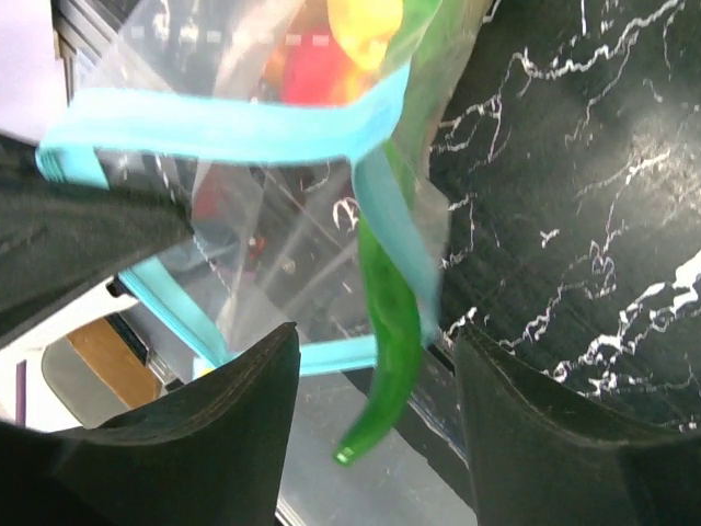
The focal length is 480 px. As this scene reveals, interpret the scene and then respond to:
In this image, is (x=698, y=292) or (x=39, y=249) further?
(x=698, y=292)

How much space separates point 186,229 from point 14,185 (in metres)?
0.040

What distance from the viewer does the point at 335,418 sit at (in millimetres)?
561

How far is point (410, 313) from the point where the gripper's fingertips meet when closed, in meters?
0.014

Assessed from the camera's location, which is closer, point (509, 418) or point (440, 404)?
point (509, 418)

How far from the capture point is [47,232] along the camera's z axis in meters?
0.124

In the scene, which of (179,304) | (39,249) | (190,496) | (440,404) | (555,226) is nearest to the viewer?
(190,496)

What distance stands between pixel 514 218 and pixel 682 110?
0.369ft

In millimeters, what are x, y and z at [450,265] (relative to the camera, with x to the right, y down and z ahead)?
(77, 2, 361)

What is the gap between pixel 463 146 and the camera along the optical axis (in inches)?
12.28

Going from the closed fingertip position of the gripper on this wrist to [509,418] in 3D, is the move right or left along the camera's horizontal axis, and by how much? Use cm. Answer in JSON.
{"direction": "right", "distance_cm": 2.0}

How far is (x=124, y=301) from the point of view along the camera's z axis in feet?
1.322

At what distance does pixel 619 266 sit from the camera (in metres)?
0.278

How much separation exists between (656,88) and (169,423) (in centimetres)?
26.5

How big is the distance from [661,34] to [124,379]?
1339 millimetres

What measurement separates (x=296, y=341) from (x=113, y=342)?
4.328ft

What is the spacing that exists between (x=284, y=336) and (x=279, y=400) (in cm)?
1.7

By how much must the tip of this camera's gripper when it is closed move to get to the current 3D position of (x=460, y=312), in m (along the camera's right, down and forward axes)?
(0.080, 0.019, 0.225)

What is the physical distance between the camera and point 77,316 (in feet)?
1.265

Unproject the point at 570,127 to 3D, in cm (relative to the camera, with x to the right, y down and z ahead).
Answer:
(12.6, -7.8, 26.4)

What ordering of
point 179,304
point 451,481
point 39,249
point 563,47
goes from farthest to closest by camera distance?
point 451,481 > point 563,47 > point 179,304 > point 39,249

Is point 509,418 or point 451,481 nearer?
point 509,418

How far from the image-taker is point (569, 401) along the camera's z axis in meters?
0.082

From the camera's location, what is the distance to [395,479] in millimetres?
537

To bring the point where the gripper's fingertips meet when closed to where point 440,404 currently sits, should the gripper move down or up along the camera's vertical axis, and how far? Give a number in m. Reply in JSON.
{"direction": "down", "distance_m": 0.112}

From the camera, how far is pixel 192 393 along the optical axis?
9.0 cm

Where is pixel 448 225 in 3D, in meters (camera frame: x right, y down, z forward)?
(0.072, -0.028, 0.346)
